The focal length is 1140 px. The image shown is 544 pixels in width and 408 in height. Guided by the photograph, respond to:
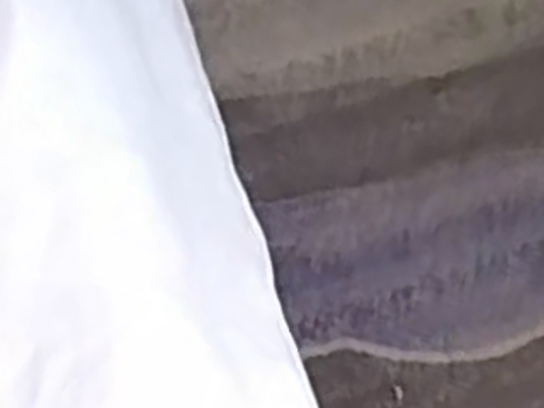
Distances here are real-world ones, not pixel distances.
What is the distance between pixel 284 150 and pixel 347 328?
18.3 cm

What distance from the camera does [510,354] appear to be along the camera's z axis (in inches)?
31.72

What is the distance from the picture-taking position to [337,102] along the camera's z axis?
954mm

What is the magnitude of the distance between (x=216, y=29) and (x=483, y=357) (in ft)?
1.28

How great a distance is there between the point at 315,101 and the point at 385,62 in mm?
73

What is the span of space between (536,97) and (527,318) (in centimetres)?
20.9

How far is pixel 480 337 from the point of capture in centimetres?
81.6

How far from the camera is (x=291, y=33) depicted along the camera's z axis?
1009 mm

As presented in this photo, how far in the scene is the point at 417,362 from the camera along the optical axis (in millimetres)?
805

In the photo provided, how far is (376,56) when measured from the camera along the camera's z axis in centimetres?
98.4

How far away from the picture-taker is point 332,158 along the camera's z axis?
0.93m

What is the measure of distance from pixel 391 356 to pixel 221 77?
1.004 feet

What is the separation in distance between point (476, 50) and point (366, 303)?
269mm

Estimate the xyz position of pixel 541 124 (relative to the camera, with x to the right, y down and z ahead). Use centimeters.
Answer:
(22.0, -6.5, 92.1)

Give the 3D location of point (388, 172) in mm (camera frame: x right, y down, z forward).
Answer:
(94, -25, 914)

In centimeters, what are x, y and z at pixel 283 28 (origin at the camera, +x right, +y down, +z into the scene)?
(1.0, -15.6, 101.5)

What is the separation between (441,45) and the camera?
985 millimetres

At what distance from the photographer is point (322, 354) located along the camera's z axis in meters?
0.82
